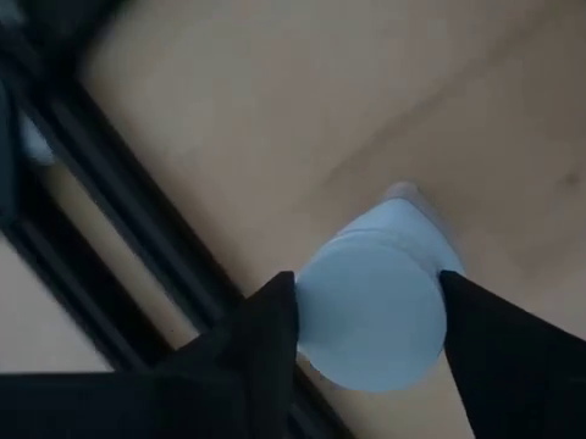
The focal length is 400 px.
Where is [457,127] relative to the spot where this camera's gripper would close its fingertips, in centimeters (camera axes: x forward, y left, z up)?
(4.2, -4.3, 5.6)

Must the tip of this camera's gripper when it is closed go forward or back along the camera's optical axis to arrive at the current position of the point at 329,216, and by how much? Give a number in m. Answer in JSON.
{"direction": "forward", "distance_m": 0.064}

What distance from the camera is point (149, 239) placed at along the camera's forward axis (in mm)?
180

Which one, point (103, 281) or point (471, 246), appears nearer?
point (471, 246)

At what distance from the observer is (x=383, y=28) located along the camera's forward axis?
0.151 metres

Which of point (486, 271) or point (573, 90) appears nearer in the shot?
point (573, 90)

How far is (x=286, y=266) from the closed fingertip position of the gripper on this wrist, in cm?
7.9

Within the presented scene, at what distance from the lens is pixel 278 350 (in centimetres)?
8.0

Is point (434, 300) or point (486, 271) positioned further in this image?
point (486, 271)

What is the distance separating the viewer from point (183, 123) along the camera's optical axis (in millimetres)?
183

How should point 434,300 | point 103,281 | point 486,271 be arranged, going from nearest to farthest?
1. point 434,300
2. point 486,271
3. point 103,281

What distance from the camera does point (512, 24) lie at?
0.137 m

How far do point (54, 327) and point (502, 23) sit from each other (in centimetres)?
26.6

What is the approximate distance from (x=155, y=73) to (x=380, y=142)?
0.104 meters

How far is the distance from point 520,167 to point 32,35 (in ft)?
0.694

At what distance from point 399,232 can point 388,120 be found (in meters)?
0.072

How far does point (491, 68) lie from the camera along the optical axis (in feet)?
0.467

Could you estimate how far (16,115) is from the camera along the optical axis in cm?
19.0

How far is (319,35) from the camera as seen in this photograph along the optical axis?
15.8cm

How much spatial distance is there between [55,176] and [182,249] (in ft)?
0.280

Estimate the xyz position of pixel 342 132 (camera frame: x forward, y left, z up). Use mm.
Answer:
(163, -21, 36)

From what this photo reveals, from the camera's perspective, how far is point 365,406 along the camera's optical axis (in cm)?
18.6

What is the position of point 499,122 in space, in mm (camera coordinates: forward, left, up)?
(145, -80, 38)

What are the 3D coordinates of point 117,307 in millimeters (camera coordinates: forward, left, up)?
(204, 86, -44)

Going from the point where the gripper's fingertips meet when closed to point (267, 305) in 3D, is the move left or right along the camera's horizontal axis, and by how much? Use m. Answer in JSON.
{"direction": "left", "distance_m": 0.026}

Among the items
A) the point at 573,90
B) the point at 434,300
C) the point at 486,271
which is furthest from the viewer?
the point at 486,271

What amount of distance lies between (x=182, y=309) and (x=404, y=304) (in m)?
0.117
